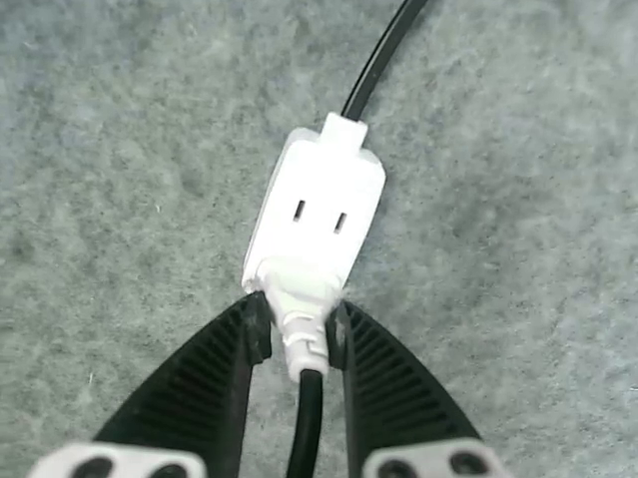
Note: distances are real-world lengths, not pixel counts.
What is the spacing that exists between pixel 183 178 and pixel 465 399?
0.475ft

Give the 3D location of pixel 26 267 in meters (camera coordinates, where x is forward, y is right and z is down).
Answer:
(0.149, -0.096, 0.010)

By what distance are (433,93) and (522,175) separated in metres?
0.04

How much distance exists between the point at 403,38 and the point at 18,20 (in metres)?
0.10

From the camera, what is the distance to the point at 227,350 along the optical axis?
0.11 meters

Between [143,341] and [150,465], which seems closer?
[150,465]

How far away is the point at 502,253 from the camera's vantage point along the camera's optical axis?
0.16 metres

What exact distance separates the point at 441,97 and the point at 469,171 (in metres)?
0.03

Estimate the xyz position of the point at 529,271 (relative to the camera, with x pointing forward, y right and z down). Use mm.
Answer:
(169, 78, 12)

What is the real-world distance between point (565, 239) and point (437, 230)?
0.05m

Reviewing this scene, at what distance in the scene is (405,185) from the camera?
0.15m

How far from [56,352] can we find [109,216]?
6.0cm

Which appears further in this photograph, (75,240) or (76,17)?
(75,240)

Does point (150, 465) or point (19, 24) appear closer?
point (150, 465)

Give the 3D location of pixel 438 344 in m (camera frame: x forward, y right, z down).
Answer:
(0.179, 0.047, 0.042)

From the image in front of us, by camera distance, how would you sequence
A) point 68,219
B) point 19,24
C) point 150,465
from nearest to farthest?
1. point 150,465
2. point 19,24
3. point 68,219

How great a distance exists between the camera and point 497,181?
151 mm

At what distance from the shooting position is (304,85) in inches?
5.18

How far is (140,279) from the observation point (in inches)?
6.09

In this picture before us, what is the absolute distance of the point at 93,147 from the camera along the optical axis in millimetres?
133

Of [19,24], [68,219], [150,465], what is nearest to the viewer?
[150,465]

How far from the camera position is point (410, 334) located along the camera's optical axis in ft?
0.58

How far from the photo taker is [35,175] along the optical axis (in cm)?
13.5
